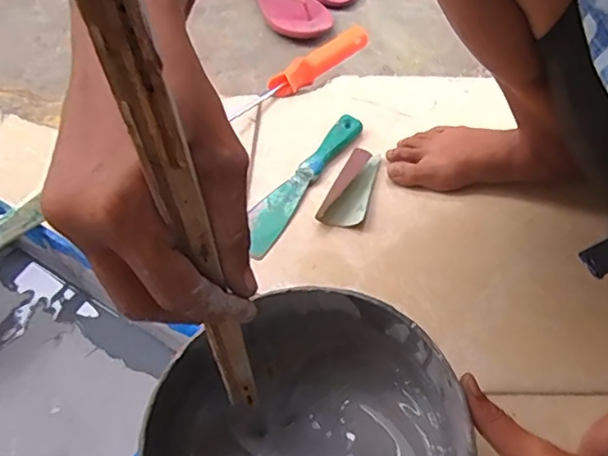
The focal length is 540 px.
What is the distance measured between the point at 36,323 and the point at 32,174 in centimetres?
20.3

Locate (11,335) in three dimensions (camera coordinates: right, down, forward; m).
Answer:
(-0.262, 0.097, 0.536)

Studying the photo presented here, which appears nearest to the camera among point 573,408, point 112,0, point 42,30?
point 112,0

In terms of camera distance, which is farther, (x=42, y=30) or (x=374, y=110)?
(x=42, y=30)

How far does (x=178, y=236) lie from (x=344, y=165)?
42.5 cm

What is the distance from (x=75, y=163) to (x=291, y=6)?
788mm

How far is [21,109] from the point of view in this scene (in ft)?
2.318

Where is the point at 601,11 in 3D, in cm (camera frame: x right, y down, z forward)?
(15.4, -11.2, 25.9)

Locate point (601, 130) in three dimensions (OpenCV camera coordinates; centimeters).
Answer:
(23.5, -7.7, 39.8)

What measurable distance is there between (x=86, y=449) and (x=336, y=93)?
463 millimetres

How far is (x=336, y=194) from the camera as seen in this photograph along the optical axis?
0.587 meters

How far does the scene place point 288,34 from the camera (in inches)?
34.96

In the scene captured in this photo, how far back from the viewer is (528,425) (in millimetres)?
466

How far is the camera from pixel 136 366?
0.519 meters

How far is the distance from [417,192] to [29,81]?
28.67 inches

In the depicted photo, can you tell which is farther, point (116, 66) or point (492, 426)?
point (492, 426)

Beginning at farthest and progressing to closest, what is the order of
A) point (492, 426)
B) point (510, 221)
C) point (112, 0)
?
point (510, 221), point (492, 426), point (112, 0)

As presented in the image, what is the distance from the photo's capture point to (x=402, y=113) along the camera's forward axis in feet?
2.165

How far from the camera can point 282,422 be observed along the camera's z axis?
15.09 inches

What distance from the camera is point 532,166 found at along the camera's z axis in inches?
21.99

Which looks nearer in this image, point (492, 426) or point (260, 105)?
point (492, 426)

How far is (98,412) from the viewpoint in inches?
19.44

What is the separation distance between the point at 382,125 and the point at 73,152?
1.617ft
